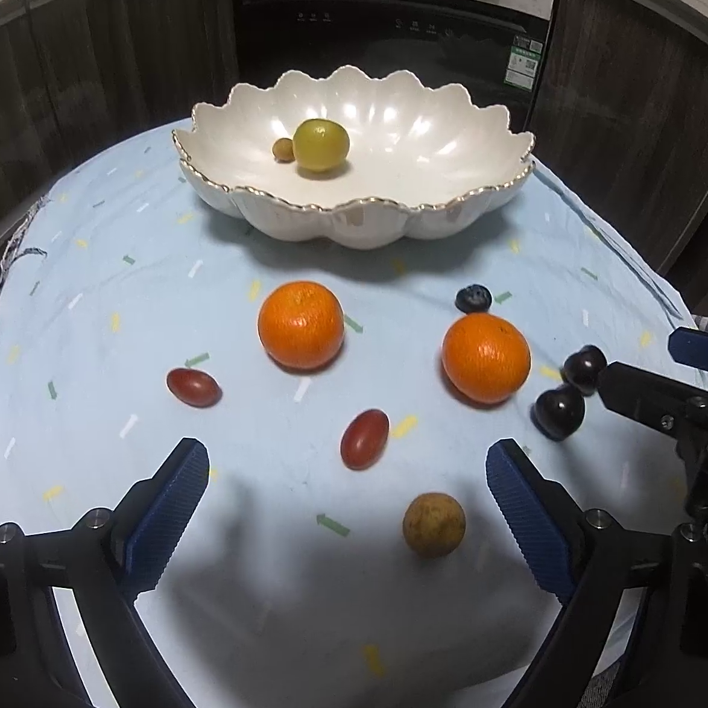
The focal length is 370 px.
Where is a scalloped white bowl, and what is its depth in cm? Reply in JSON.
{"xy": [292, 220], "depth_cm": 19.0}
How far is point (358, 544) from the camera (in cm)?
14.0
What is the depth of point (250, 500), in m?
0.151
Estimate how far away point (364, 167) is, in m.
0.305
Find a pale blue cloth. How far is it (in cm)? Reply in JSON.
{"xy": [110, 304], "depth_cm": 21.5}
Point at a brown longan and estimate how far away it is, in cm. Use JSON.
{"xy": [433, 524], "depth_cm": 12.7}
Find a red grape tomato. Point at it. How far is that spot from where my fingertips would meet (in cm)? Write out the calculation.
Where the fingertips would meet: at (346, 436), depth ≈ 13.1 cm
Red grape tomato: at (365, 438), depth ≈ 15.6 cm
Ahead = object depth − fingertip depth = 15.6 − 13.1 = 2.5 cm
Right of the fingertips ≈ 0.8 cm
Down from the fingertips ≈ 0.7 cm
Straight-line distance = √(ahead² + right² + down²) = √(2.5² + 0.8² + 0.7²) = 2.7 cm
